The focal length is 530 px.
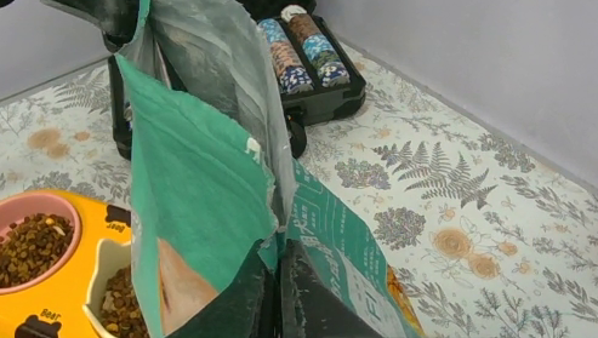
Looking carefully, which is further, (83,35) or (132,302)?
(83,35)

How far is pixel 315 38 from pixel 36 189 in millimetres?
433

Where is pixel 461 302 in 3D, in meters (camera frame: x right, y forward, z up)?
(0.161, 0.522, -0.133)

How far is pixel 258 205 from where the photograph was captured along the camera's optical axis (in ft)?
0.512

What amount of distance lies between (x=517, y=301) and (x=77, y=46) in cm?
80.6

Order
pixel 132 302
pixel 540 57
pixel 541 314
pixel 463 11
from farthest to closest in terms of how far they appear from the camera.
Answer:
1. pixel 463 11
2. pixel 540 57
3. pixel 541 314
4. pixel 132 302

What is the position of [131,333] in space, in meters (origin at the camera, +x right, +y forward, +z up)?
(-0.151, 0.463, -0.149)

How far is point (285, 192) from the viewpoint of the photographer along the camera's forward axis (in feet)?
0.497

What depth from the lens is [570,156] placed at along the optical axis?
64.9 cm

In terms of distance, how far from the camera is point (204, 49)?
0.184 metres

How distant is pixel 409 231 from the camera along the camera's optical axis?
588 mm

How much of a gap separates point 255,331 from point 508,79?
2.188 feet

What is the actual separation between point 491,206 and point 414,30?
29.3cm

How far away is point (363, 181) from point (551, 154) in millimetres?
239

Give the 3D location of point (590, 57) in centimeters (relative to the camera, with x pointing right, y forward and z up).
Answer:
(31.4, 57.7, 12.0)

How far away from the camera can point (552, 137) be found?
2.167ft

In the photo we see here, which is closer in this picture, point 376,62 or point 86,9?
point 86,9

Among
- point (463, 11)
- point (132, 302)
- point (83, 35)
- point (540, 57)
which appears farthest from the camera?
point (83, 35)

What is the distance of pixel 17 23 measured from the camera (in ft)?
2.742

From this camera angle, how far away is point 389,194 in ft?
2.065

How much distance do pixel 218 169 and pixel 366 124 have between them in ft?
1.885

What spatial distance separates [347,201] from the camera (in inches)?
24.52

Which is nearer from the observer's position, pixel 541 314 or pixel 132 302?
pixel 132 302
